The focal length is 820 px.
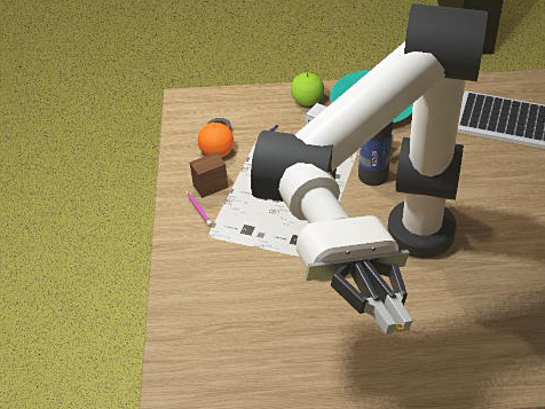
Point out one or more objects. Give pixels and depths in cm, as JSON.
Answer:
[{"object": "block", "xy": [208, 174], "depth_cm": 154.6}]

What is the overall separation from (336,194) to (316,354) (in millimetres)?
349

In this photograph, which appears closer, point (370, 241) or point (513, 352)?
point (370, 241)

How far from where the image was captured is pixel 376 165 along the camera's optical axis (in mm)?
1543

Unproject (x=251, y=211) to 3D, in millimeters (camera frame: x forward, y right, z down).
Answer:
(1547, -39, 13)

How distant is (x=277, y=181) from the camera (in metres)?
1.082

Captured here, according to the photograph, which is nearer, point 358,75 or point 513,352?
point 513,352

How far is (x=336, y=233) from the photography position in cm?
97.2

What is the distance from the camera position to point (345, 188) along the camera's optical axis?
62.22 inches

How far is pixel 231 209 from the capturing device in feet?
5.097

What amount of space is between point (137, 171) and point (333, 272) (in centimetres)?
171.8

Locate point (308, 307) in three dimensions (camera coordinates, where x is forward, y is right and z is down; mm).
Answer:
(1381, 61, 175)

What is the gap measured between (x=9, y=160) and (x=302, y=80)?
4.267ft

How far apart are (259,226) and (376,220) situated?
535 millimetres

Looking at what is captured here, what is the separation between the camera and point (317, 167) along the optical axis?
3.496 ft

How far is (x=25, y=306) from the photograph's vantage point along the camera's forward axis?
223.4 centimetres

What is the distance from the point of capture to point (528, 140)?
1637 mm
